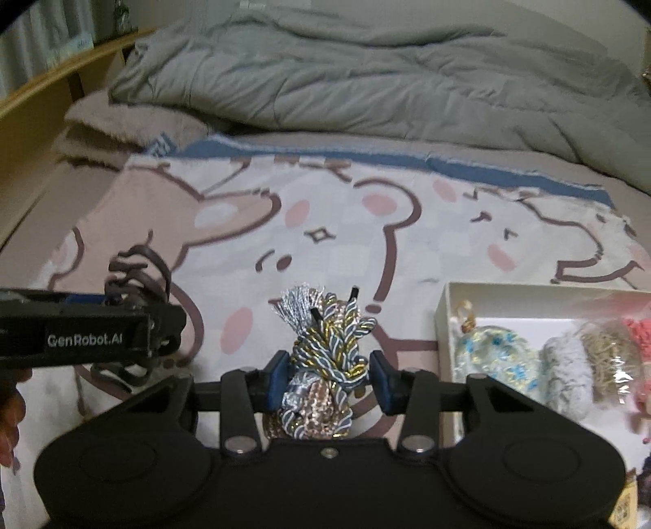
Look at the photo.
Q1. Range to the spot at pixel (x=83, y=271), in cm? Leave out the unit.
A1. 33.2

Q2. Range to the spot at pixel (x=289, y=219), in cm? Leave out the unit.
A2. 37.0

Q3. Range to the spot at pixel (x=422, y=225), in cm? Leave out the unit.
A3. 35.9

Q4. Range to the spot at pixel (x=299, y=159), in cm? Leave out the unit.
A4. 44.4

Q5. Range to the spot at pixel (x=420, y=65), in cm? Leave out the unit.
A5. 62.3

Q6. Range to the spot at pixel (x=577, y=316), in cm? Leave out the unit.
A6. 25.5

